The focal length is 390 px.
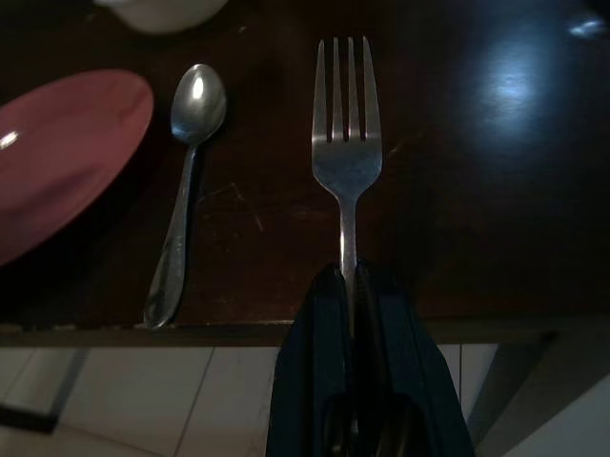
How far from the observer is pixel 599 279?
0.150 m

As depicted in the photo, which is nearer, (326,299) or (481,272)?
(326,299)

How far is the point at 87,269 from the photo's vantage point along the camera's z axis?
218 mm

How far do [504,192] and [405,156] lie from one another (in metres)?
0.052

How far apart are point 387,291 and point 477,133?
0.155 meters

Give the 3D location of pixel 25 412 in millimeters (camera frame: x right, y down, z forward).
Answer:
(-632, 424, 852)

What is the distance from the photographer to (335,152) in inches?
4.99

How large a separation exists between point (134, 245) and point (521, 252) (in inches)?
7.87

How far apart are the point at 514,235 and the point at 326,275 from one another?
112mm

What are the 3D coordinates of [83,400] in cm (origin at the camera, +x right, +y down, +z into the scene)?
(-51.8, 41.0, 88.0)

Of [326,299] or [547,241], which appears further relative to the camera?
[547,241]

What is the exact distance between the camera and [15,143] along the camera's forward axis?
12.28 inches

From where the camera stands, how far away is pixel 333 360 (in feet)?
0.229

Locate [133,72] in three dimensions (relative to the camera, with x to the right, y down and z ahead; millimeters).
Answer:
(-152, -134, 334)

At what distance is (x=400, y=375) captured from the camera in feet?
0.221

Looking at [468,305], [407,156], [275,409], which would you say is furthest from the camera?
[407,156]

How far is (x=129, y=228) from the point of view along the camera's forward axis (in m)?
0.227

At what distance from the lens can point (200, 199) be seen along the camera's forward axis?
0.227 metres

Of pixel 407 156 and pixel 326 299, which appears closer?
pixel 326 299

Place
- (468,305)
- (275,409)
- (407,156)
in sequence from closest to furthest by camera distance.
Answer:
(275,409) → (468,305) → (407,156)

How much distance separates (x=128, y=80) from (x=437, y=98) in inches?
9.29

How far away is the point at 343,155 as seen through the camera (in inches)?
4.95

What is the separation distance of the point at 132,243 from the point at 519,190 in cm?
20.7
